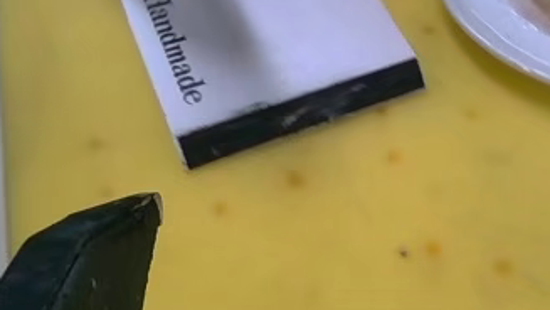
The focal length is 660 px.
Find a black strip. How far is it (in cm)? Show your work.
Position in the image: (325, 105)
Opposite edges: (182, 153), (421, 71)
Size in pixels = sqrt((421 - 182)^2 + (153 - 71)^2) = 253 px
Physical size ≈ 8.2 cm
Distance = focal length * physical size / size in pixels = 660 * 8.2 / 253 = 21.4 cm
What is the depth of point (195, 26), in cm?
22.1
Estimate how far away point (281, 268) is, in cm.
17.4
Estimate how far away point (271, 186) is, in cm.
19.2
